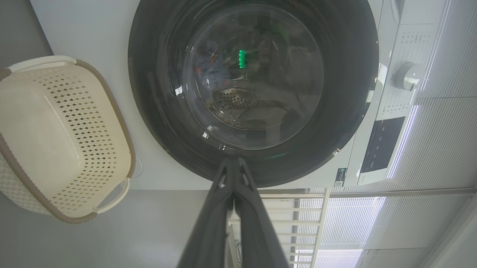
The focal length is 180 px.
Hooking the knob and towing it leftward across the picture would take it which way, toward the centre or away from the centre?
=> Toward the centre
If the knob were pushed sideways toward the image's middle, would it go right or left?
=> Left
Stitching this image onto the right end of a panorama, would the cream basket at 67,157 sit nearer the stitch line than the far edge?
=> Yes
